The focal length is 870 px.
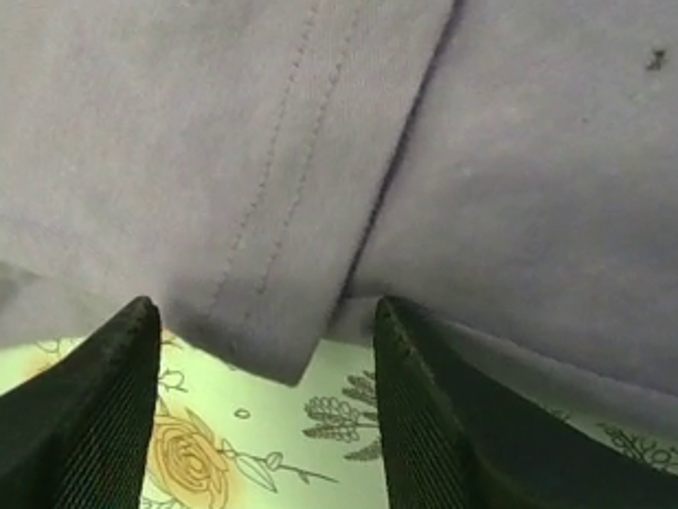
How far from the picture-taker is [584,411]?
14.3cm

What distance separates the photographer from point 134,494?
121 mm

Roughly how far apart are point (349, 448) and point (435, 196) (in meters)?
0.059

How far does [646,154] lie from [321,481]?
9.8 cm

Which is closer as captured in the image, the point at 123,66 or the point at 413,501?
the point at 413,501

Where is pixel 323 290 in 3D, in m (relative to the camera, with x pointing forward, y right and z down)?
(0.160, -0.003, 0.007)

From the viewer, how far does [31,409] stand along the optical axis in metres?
0.094

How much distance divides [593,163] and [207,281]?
0.082m

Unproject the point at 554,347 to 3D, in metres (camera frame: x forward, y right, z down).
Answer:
(0.142, 0.034, 0.015)

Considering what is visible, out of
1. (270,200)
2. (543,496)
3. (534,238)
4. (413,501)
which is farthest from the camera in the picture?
(270,200)

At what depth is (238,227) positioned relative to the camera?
167 mm

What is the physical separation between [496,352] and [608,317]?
0.77 inches

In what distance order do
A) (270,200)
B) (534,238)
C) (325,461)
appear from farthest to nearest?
(325,461) > (270,200) > (534,238)

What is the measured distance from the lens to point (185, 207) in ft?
0.569

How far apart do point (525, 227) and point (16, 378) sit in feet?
0.536

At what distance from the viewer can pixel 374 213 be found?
15.1 centimetres

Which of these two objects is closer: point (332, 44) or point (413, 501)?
point (413, 501)

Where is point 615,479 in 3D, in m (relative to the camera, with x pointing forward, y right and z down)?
(0.077, 0.024, 0.019)

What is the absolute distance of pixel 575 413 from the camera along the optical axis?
14.4cm

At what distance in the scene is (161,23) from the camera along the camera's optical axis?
15.7 centimetres

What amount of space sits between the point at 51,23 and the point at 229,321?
0.241ft

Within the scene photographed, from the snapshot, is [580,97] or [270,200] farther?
[270,200]

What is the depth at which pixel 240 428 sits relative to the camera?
0.192 metres
